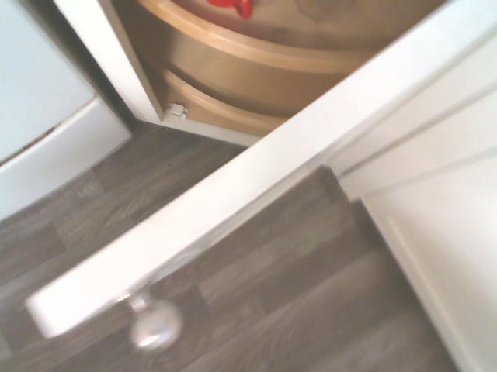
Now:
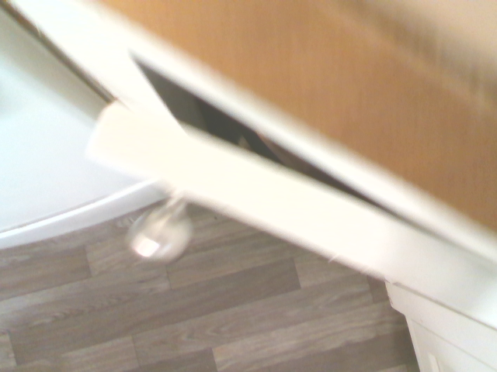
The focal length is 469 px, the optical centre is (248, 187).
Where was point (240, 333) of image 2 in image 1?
[220, 263]
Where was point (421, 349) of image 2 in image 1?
[380, 220]
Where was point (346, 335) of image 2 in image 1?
[317, 238]
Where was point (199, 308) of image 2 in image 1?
hidden
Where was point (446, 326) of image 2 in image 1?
[385, 172]
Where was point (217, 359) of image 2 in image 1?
[205, 294]
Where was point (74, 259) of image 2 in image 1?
[45, 237]
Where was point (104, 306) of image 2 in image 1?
hidden
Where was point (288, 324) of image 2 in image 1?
[262, 243]
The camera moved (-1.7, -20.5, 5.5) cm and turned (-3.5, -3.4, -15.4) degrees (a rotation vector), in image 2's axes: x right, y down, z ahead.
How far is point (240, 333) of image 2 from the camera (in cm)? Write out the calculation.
Match in image 1: (220, 263)
Lens distortion: small
With the camera's turn undone = (220, 263) rotated by (3.5, 3.4, 15.4) degrees = (232, 228)
Disparity in y = 228 - 333 = -105 px
Pixels from centre = 228 - 187 = 41 px
Depth = (focal length * move down - pixels from centre * move ahead) / disparity = (469 * (-20.5) - 41 * 5.5) / (-105) = (-9614.5 - 225.5) / (-105) = -9840 / (-105) = 93.7 cm
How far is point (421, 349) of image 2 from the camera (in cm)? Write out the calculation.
Match in image 1: (380, 220)
Lens distortion: small
With the camera's turn undone = (380, 220) rotated by (3.5, 3.4, 15.4) degrees = (400, 230)
Disparity in y = 230 - 349 = -119 px
Pixels from centre = 230 - 187 = 43 px
Depth = (focal length * move down - pixels from centre * move ahead) / disparity = (469 * (-20.5) - 43 * 5.5) / (-119) = (-9614.5 - 236.5) / (-119) = -9851 / (-119) = 82.8 cm
